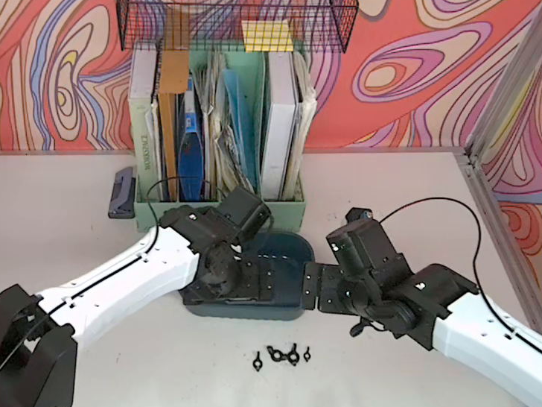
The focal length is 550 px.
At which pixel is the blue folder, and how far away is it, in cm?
(191, 152), 97.8 cm
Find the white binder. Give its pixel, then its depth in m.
(281, 101), 0.938 m
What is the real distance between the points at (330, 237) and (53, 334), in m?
0.344
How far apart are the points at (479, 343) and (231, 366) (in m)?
0.475
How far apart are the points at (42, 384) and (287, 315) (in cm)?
58.7
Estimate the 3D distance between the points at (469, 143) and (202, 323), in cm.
76.9
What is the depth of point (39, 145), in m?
1.250
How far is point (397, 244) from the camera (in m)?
0.637
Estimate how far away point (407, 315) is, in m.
0.571
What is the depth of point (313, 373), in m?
0.916
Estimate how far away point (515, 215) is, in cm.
113.0
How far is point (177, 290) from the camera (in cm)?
60.8
